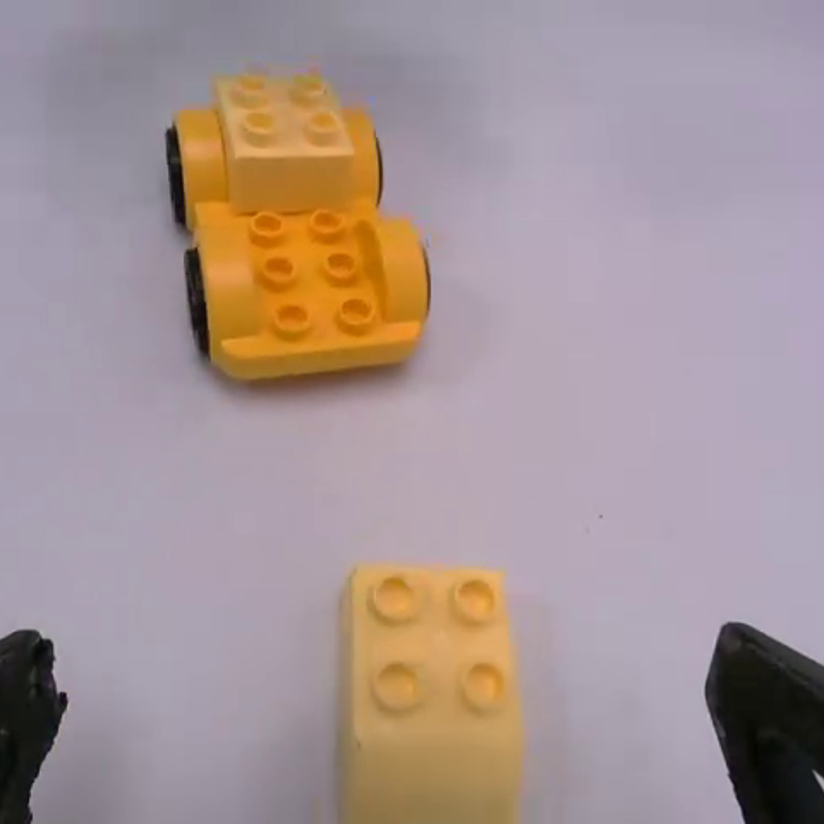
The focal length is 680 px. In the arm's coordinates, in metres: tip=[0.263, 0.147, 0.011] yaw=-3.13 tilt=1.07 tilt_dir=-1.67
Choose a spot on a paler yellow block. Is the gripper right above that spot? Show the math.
Paler yellow block: pixel (431, 728)
Spot straight below the gripper: (350, 714)
Error right in the image ≈ 0.015 m
Error up in the image ≈ -0.002 m
Image right, in the arm's axes = (cos(yaw), sin(yaw)) = (cos(-3.13), sin(-3.13)) = (-1.000, -0.012)
Image up, in the arm's axes = (-sin(yaw), cos(yaw)) = (0.012, -1.000)
Move = error right × image right + error up × image up = 0.015 × (-1.000, -0.012) + (-0.002) × (0.012, -1.000) = (-0.015, 0.002) m
New position = tip + move = (0.263, 0.147) + (-0.015, 0.002) = (0.248, 0.149) m
Distance to move = √((-0.015)² + 0.002²) = 0.015 m
Lined up (within 0.02 m)? 0.015 < 0.02, so yes
